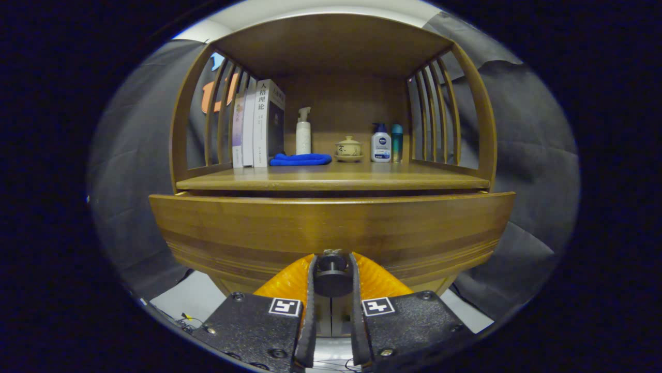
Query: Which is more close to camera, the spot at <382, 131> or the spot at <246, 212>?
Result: The spot at <246, 212>
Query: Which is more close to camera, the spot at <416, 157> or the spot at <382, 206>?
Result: The spot at <382, 206>
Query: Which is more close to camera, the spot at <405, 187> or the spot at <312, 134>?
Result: The spot at <405, 187>
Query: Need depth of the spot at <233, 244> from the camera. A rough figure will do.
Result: 170 mm
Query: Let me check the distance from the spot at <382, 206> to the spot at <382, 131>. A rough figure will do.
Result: 389 mm
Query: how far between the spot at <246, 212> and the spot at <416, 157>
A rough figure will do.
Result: 499 mm
